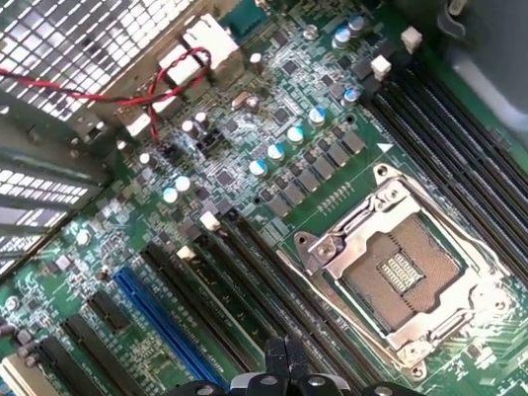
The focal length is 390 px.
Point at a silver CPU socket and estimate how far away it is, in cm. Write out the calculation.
Pixel: (405, 280)
Opposite edges: (349, 212), (463, 326)
Size in pixels = sqrt((463 - 349)**2 + (326 - 212)**2) = 161 px
Real size ~ 8.3 cm
Depth = focal length * real size / size in pixels = 390 * 8.3 / 161 = 20.1 cm
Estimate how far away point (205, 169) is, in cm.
21.5
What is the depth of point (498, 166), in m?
0.201
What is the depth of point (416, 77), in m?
0.204
